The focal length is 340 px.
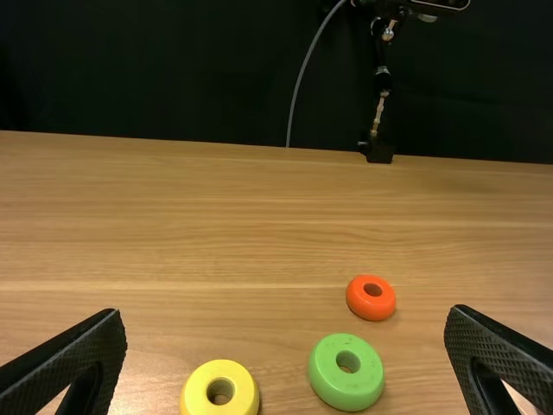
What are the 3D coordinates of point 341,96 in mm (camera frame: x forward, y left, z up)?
(670, -123, 217)

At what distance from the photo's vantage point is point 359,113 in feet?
2.27

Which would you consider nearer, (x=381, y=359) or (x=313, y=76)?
(x=381, y=359)

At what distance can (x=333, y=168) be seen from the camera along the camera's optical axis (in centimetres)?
56.5

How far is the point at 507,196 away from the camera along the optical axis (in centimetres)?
54.7

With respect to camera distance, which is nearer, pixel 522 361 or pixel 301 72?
pixel 522 361

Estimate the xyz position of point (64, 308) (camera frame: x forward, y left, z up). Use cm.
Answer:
(26.6, 17.1, -8.1)

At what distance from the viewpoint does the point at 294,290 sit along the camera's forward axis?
31.1 cm

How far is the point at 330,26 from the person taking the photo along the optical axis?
0.61 meters

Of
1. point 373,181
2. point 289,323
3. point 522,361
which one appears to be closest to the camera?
point 522,361

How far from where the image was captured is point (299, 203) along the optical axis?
450mm

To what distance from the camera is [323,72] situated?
0.64m

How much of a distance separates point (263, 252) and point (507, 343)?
29.5 cm

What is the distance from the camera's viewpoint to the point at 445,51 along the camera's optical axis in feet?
2.16

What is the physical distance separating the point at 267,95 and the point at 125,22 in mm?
261

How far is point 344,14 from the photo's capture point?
601 millimetres

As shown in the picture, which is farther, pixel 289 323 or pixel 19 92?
pixel 19 92

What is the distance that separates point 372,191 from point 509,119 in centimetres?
47.9

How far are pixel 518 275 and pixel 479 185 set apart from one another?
24.6 centimetres

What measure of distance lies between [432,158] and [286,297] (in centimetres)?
49.8

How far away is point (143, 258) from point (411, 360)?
0.826 ft

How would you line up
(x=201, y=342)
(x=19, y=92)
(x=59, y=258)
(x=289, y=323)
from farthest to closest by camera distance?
(x=19, y=92), (x=59, y=258), (x=289, y=323), (x=201, y=342)

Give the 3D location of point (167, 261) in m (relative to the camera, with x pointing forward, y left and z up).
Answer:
(0.325, 0.108, -0.054)
